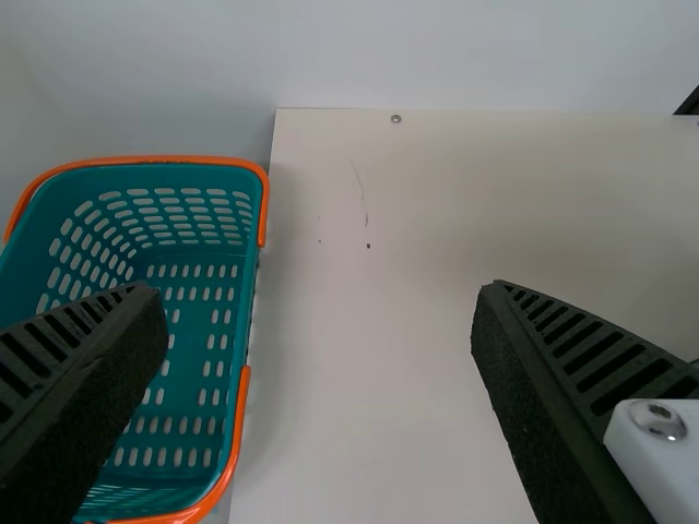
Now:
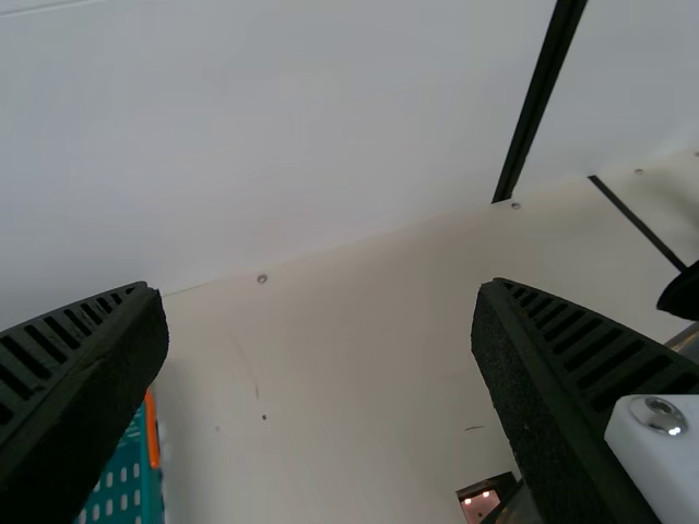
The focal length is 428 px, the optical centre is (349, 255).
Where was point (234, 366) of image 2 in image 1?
[348, 191]
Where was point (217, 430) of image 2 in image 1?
[319, 243]
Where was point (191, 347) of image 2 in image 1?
[309, 162]
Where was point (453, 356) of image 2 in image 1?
[584, 251]
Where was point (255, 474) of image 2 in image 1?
[347, 292]
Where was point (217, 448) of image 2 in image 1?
[316, 258]
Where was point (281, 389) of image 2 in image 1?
[391, 226]
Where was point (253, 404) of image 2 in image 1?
[360, 231]
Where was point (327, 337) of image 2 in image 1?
[450, 193]
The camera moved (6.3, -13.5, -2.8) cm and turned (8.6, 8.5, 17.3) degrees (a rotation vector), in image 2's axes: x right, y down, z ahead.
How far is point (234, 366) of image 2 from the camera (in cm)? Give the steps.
In image 1: (348, 191)
Lens distortion: small
Corrected for the turn = (348, 191) rotated by (-8.6, -8.5, -17.3) degrees = (276, 267)
Parallax in y = 267 - 366 = -99 px
Pixels from centre = 267 - 255 = 12 px
Depth = (focal length * move down - pixels from centre * move ahead) / parallax = (428 * (-13.5) - 12 * (-2.8)) / (-99) = (-5778 - (-33.6)) / (-99) = -5744.4 / (-99) = 58.0 cm
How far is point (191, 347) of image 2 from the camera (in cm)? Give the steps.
In image 1: (309, 162)
Lens distortion: small
Corrected for the turn = (309, 162) rotated by (-8.6, -8.5, -17.3) degrees = (229, 251)
Parallax in y = 251 - 347 = -96 px
Pixels from centre = 251 - 255 = -4 px
Depth = (focal length * move down - pixels from centre * move ahead) / parallax = (428 * (-13.5) - (-4) * (-2.8)) / (-96) = (-5778 - 11.2) / (-96) = -5789.2 / (-96) = 60.3 cm
